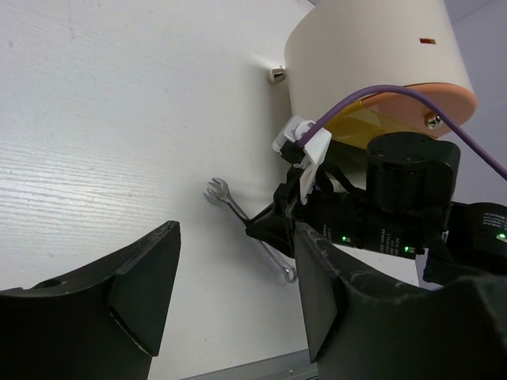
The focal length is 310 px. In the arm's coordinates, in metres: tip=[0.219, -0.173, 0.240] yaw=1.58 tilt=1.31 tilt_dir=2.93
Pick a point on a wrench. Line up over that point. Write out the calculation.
Wrench: pixel (217, 194)
Spot straight below the gripper: (102, 266)
Gap right in the picture ≈ 0.127 m
Gap up in the picture ≈ 0.103 m
Picture right, in the arm's axes = (cos(yaw), sin(yaw)) = (cos(1.58), sin(1.58)) = (-0.009, 1.000)
Picture up, in the arm's axes = (-sin(yaw), cos(yaw)) = (-1.000, -0.009)
Move = gap right × picture right + gap up × picture up = 0.127 × (-0.009, 1.000) + 0.103 × (-1.000, -0.009) = (-0.104, 0.126) m
Target = tip + move = (0.219, -0.173) + (-0.104, 0.126) = (0.115, -0.047) m
Distance to move = √((-0.104)² + 0.126²) = 0.163 m
Lined up to begin with (within 0.02 m)? 0.163 ≥ 0.02, so no
